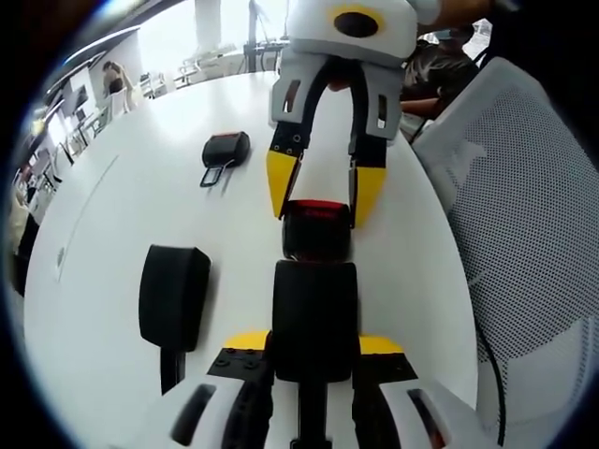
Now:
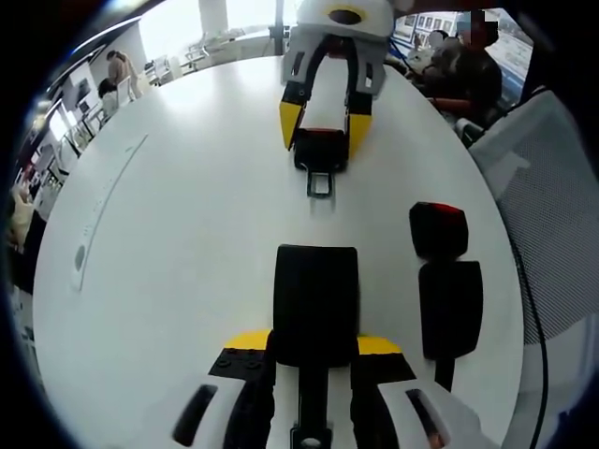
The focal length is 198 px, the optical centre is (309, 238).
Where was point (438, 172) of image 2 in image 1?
hidden
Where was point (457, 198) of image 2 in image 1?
hidden
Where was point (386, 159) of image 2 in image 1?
hidden
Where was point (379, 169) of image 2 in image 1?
hidden
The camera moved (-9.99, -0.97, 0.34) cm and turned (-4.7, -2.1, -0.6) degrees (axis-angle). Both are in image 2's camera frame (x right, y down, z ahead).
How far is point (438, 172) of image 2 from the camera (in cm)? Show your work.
In image 1: hidden, so can't triangulate
Depth by eye: about 19.2 cm
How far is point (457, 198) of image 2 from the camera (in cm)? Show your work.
In image 1: hidden, so can't triangulate
Depth by eye: about 17.7 cm
